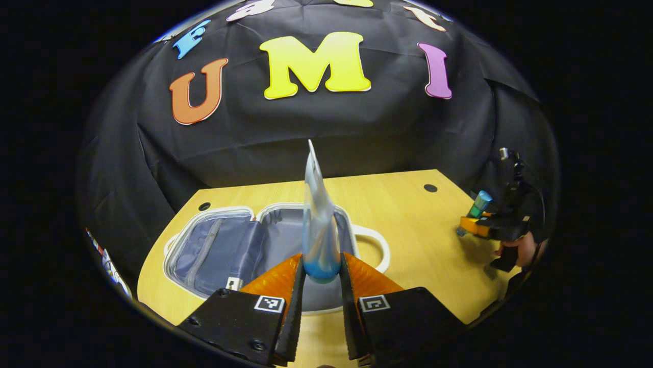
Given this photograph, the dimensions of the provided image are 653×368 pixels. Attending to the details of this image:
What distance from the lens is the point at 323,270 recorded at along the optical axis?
111 millimetres

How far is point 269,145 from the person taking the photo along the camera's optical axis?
531 millimetres

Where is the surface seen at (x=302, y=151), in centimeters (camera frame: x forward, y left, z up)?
(55.5, 7.7, 14.1)

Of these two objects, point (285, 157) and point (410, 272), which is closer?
point (410, 272)

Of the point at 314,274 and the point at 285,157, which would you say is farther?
the point at 285,157

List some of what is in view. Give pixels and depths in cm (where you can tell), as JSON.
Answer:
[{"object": "open white suitcase", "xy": [220, 245], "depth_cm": 28.6}, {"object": "table", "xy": [408, 225], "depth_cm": 38.8}, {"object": "bottle", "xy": [477, 203]}, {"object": "pale blue squeeze tube", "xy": [317, 225]}]

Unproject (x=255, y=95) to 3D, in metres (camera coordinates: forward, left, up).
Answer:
(0.427, 0.230, 0.346)

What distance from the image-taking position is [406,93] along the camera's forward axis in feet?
1.409

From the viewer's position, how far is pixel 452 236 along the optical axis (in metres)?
0.322

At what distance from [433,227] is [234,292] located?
1.535ft

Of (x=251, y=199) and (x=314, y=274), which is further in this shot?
(x=251, y=199)

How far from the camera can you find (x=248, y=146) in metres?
0.525

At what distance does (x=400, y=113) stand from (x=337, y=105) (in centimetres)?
22.7

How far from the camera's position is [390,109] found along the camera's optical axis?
0.470 metres

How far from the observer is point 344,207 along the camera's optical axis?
0.480 meters

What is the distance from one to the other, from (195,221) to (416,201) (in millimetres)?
660

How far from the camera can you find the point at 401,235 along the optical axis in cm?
36.3

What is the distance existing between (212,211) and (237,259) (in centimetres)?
20.7
